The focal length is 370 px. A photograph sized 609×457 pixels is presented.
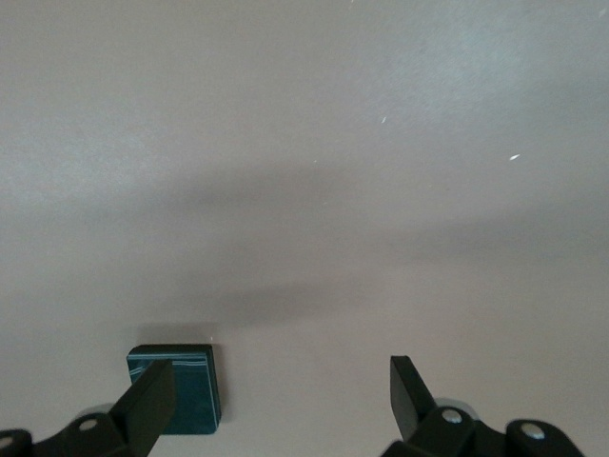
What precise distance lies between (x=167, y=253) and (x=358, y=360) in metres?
0.186

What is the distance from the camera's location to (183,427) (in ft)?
1.079

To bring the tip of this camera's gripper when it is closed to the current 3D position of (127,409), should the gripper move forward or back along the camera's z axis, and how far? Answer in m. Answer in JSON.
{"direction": "back", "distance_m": 0.050}

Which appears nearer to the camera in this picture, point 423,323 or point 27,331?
point 423,323

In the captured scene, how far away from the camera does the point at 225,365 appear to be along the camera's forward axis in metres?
0.330

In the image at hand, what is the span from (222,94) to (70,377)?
0.297 meters

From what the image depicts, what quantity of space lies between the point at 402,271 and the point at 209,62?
217 mm

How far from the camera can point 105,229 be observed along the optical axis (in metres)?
0.305

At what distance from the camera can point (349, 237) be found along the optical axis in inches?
11.52

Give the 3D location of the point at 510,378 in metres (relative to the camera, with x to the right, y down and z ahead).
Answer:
(0.175, 0.128, 0.314)

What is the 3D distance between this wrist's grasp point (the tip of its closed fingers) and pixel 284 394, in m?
0.192

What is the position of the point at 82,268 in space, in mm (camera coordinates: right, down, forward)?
(-194, 34, 316)

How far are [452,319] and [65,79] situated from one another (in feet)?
1.178

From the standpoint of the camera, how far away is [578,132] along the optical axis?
0.858 ft

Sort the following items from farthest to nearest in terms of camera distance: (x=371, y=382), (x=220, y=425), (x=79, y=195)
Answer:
(x=220, y=425)
(x=371, y=382)
(x=79, y=195)

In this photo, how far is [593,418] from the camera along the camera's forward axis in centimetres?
31.7

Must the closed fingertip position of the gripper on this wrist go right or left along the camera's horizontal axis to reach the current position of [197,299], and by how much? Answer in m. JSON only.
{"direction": "left", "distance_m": 0.083}

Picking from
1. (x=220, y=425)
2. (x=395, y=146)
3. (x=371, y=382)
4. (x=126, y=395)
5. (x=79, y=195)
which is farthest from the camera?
(x=220, y=425)

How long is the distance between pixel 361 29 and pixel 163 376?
245 mm

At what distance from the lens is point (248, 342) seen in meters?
0.322

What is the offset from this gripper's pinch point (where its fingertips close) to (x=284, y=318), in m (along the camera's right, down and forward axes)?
(-0.008, 0.016, 0.150)

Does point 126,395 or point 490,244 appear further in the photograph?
point 490,244

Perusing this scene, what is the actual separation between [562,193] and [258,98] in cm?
23.8

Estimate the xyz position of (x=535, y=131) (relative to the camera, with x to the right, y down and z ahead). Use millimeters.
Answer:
(165, -71, 263)

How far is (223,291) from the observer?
312 millimetres

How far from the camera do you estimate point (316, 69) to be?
0.263 metres
